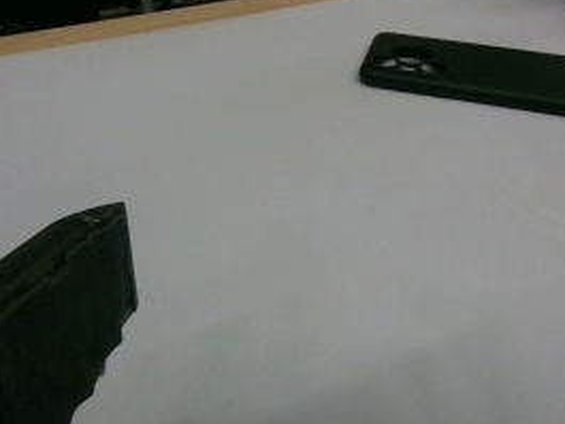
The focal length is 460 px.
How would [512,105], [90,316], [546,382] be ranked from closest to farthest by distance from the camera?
1. [90,316]
2. [546,382]
3. [512,105]

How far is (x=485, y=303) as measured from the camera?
19.0 centimetres

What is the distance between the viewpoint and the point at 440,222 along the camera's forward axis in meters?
0.224

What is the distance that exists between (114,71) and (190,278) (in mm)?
211

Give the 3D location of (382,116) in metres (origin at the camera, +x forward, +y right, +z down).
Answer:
(0.295, 0.065, -0.062)

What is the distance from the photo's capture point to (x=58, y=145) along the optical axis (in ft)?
0.921

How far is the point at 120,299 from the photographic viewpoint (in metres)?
0.085

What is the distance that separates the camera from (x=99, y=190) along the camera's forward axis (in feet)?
0.820

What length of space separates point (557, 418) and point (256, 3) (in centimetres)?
47.1

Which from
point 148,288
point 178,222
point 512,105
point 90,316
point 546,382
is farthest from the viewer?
point 512,105

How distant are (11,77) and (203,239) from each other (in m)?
0.226

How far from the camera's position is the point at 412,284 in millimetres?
198

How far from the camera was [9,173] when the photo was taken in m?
0.263

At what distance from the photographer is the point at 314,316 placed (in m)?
0.189

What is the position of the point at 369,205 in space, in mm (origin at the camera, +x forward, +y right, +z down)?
(235, 45, -3)

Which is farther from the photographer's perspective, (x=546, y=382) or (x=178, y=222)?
(x=178, y=222)

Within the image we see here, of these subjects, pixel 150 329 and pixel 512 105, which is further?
pixel 512 105

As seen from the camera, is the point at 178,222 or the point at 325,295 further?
the point at 178,222

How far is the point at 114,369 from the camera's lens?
0.577 ft

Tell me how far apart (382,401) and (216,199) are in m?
0.129

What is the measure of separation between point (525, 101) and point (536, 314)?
0.550 ft

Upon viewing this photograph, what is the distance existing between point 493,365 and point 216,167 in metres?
0.170

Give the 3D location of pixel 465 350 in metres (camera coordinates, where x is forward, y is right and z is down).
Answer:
(0.175, 0.071, 0.054)
